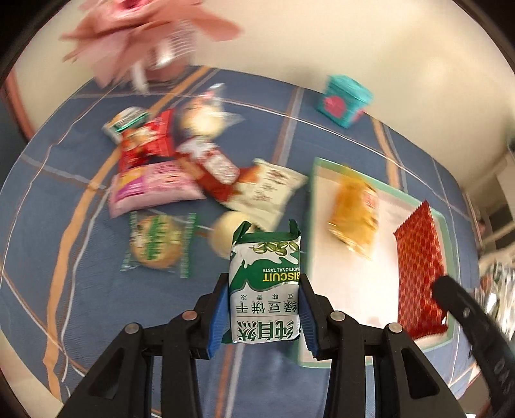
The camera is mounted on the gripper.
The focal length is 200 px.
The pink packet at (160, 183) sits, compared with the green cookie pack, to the left in the photo.
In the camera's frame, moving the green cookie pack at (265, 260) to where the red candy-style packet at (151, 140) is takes 136 mm to the left, 123 mm up and 90 mm forward.
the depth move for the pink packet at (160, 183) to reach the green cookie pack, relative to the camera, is closer
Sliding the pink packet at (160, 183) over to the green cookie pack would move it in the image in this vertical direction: down.
